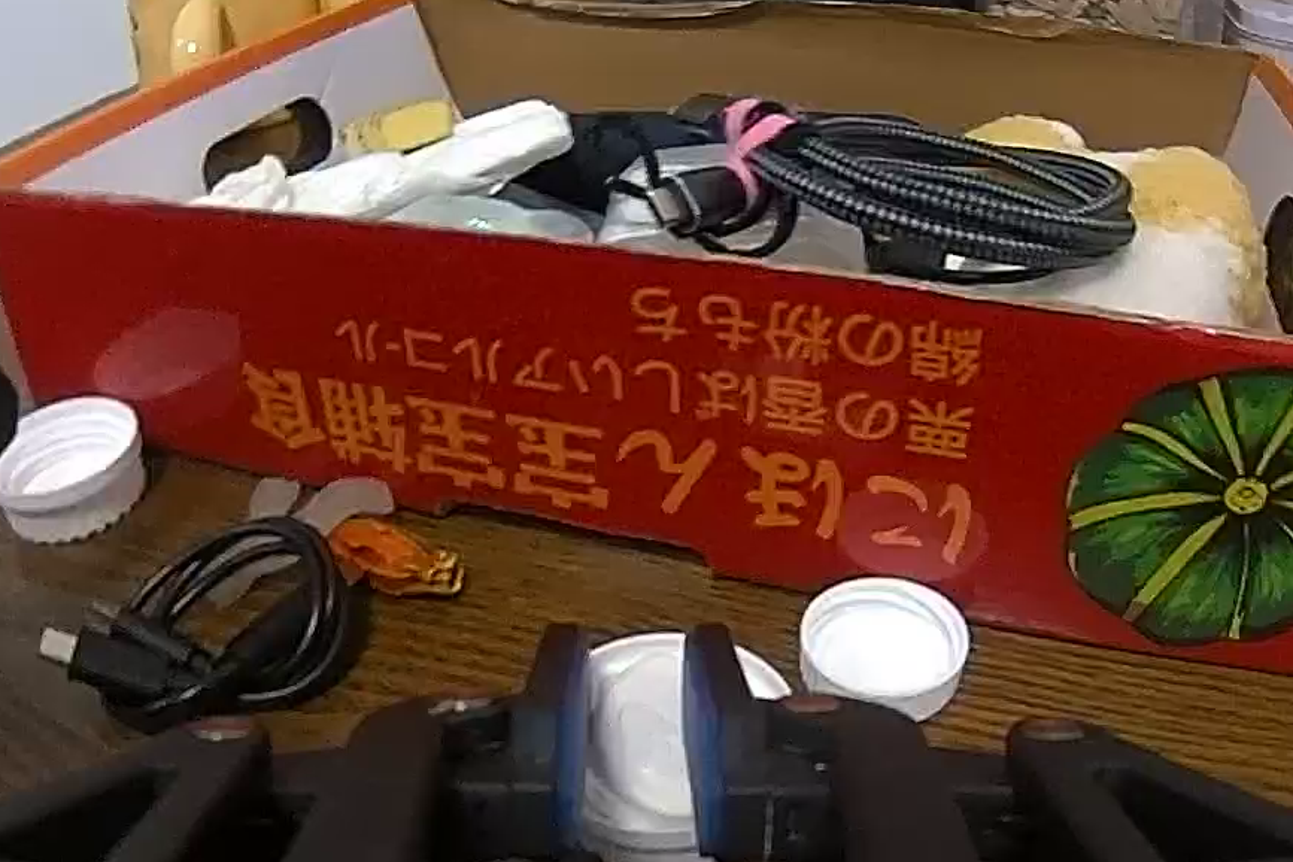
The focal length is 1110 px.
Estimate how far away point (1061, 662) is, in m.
0.192
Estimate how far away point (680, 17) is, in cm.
39.0
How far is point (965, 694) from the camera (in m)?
0.187
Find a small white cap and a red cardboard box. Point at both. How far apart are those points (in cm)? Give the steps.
Small white cap: at (892, 642), depth ≈ 18.7 cm
Red cardboard box: at (1116, 480), depth ≈ 17.4 cm
Gap across the image ≈ 4.6 cm
Depth gap = 18.7 - 17.4 = 1.3 cm
Distance = √(gap across the image² + depth gap²) = √(4.6² + 1.3²) = 4.8 cm
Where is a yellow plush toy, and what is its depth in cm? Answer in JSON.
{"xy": [1190, 264], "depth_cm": 22.8}
